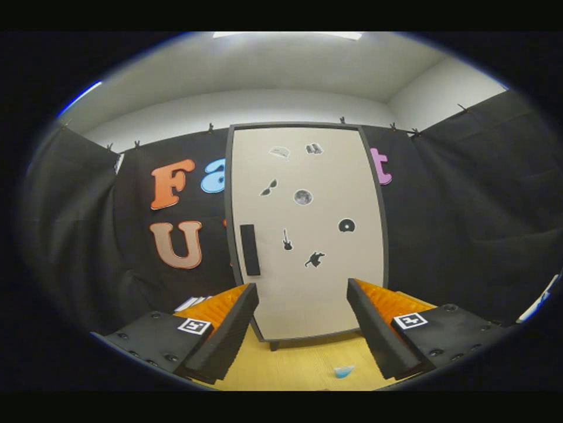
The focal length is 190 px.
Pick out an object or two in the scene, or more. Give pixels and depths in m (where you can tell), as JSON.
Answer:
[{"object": "wooden table", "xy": [301, 364]}, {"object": "pale strip", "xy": [541, 299]}, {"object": "dark vertical handle", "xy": [250, 249], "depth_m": 0.426}, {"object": "tall cabinet", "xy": [307, 235], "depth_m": 0.447}]

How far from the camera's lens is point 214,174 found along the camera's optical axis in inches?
37.33

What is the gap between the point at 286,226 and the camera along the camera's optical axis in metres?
0.447

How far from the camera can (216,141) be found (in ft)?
3.292

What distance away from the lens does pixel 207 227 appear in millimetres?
900

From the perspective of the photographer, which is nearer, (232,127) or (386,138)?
(232,127)

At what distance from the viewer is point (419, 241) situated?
3.220 ft

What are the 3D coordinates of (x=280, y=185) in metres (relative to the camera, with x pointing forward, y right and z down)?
(0.462, -0.004, -0.073)

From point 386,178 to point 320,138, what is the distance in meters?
0.802

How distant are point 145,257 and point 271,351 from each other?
2.788ft

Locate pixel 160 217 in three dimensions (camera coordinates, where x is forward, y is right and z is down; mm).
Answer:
(893, -655, 30)

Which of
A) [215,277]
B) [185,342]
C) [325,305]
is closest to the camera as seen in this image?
[185,342]

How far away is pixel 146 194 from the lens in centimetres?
90.7

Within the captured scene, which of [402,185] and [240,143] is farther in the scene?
[402,185]

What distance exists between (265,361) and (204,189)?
906mm

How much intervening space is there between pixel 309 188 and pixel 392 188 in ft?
2.850

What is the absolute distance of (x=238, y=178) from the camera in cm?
46.0

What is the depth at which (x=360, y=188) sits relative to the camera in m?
0.471
